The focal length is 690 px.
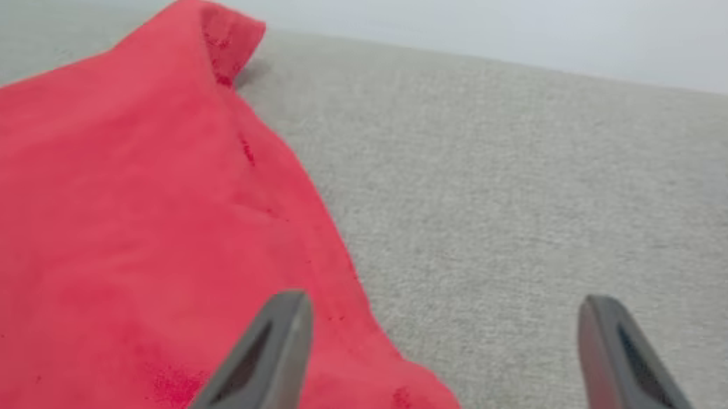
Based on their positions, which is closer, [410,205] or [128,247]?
[128,247]

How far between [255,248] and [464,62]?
0.642ft

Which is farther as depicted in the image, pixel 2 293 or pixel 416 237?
pixel 416 237

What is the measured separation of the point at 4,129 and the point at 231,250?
0.323 feet

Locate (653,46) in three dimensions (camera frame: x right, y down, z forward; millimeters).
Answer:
(266, -145, 607)

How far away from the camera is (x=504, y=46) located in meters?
0.636

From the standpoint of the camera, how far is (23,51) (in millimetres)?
347

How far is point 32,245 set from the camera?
8.53 inches

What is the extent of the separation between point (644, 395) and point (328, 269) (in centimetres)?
15.3

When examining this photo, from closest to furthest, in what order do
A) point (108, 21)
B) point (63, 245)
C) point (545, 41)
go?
point (63, 245) < point (108, 21) < point (545, 41)

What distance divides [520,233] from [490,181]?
33mm

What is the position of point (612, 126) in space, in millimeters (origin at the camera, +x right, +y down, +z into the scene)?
(122, -38, 326)

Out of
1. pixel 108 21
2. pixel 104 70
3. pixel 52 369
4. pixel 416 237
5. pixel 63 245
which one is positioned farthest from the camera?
pixel 108 21

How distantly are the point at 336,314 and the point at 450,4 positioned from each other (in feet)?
1.535

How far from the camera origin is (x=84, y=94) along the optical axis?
0.276m

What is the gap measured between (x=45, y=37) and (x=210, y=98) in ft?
0.453

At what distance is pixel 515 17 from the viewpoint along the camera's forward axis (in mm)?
616

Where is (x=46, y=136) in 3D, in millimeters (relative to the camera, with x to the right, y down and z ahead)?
(-109, -23, 253)

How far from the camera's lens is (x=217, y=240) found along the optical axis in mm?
226

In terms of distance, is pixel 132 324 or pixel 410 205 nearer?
pixel 132 324

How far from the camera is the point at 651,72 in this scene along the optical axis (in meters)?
0.620

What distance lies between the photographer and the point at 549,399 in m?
0.202

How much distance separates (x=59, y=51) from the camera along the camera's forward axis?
346mm
